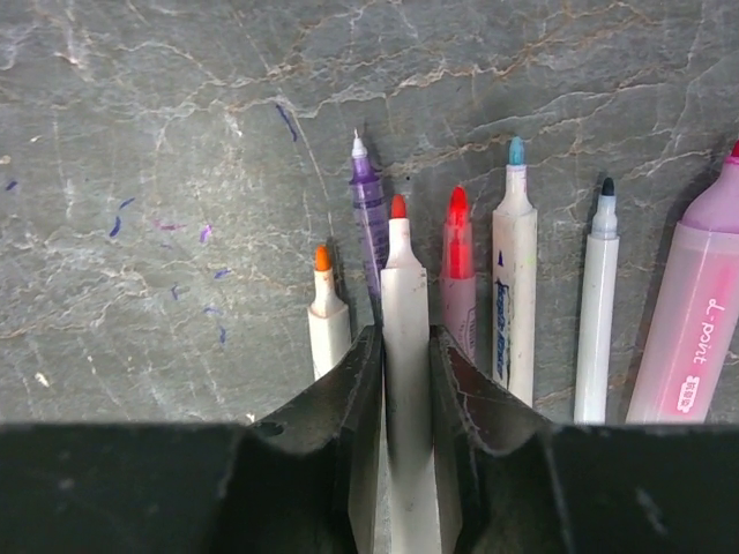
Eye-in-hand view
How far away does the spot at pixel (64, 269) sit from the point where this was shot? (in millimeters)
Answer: 166
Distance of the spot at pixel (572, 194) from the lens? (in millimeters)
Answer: 142
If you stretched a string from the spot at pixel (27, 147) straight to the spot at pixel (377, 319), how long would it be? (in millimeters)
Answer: 114
